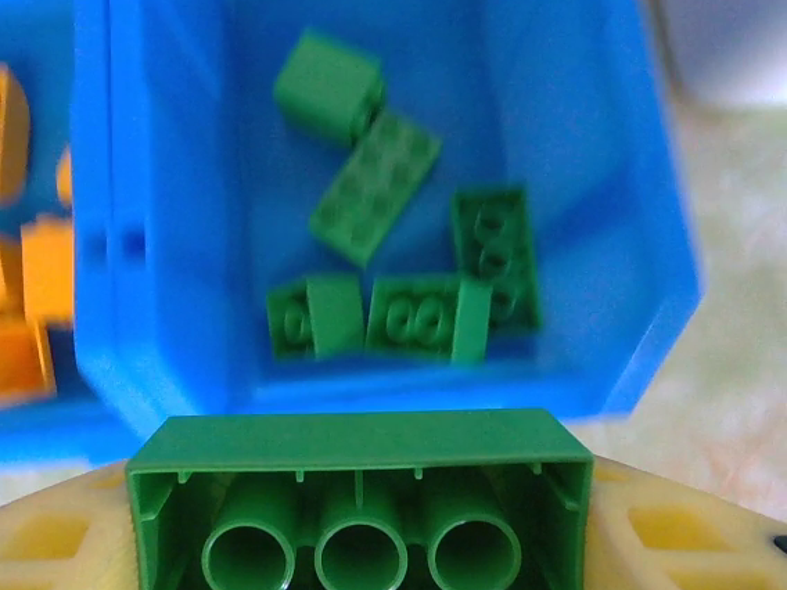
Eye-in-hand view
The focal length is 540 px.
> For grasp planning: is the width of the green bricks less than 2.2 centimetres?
No.
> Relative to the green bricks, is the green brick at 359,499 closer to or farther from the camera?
Closer.
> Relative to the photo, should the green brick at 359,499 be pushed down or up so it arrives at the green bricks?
Up.
